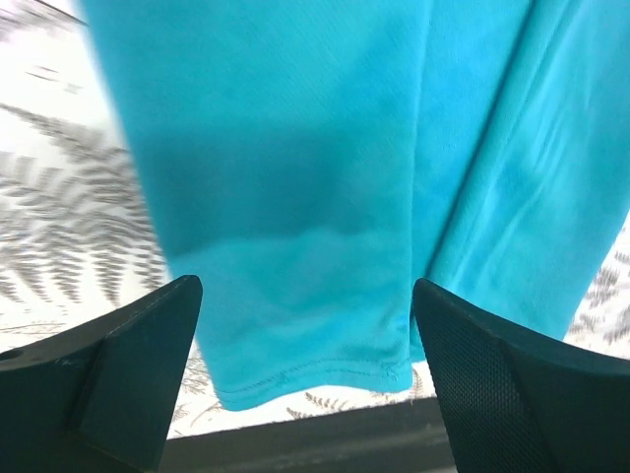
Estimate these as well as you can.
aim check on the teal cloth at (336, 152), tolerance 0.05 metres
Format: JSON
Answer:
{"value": true}
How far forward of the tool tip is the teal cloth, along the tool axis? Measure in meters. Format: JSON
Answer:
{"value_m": 0.047}
